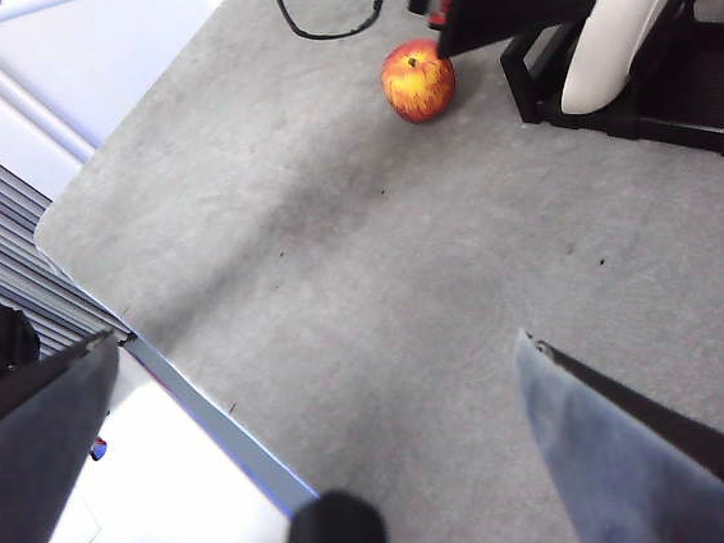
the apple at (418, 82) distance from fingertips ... 44.5 centimetres
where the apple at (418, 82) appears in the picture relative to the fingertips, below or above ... above
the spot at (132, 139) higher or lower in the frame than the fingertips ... higher
